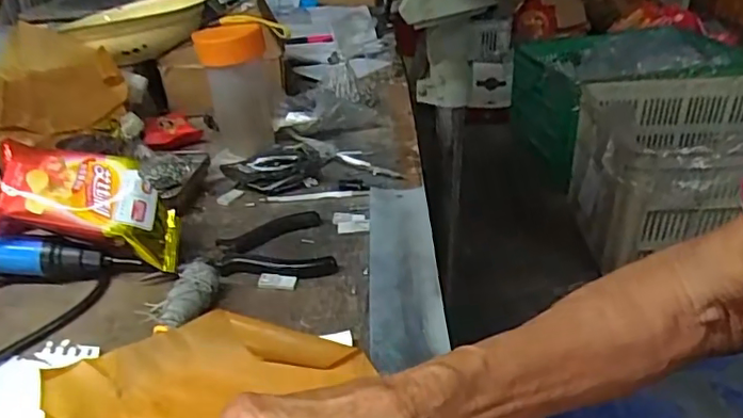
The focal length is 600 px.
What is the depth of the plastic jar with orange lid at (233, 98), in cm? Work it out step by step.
Edge pixels: (226, 24), (248, 158)
Real size ≈ 15.2 cm
Size in the image = √((248 - 226)² + (158 - 24)²) = 136 px
Depth = focal length × real size / size in the image = 600 × 15.2 / 136 = 67.1 cm
